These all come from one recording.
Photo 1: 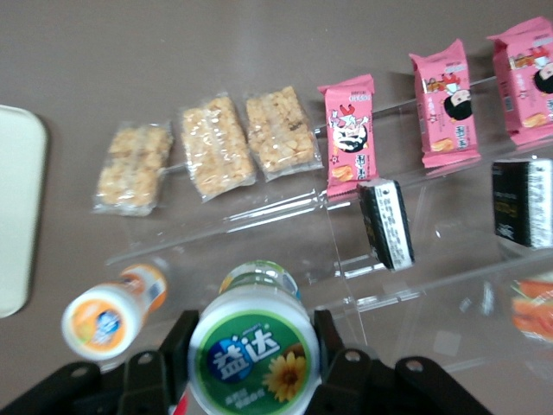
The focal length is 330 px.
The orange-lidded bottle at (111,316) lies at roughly 10.1 in from the camera.
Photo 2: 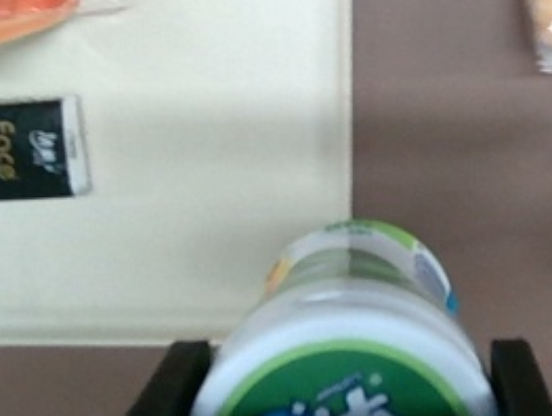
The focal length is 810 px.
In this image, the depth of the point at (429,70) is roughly 17.5 in.
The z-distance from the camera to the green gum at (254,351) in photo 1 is 5.0 in.
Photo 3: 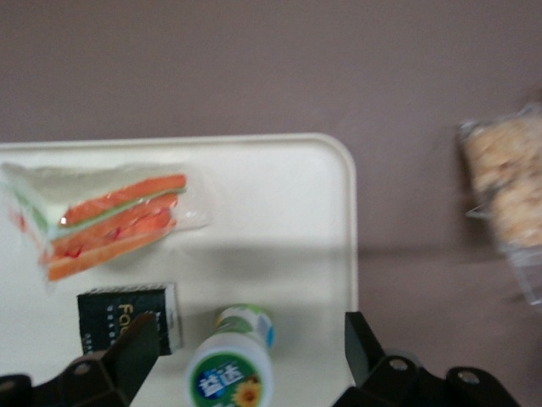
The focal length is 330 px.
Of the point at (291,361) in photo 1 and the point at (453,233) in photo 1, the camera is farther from the point at (453,233) in photo 1.
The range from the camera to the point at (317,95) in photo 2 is 17.9 in.
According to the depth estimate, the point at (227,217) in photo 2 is 19.0 in from the camera.
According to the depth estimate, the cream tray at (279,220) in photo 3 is 11.0 in from the camera.
